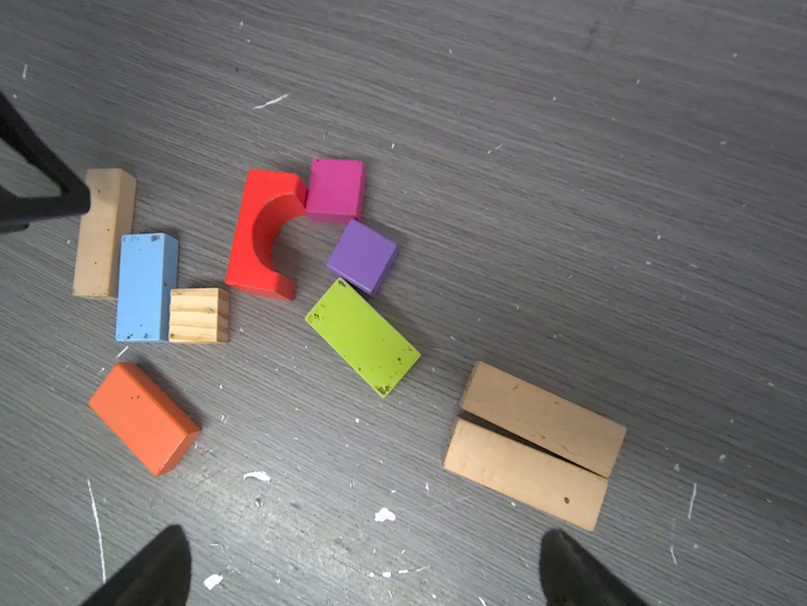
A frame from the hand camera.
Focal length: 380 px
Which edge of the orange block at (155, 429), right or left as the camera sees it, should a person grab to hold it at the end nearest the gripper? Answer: right
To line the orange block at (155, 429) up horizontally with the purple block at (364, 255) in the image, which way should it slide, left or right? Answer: right
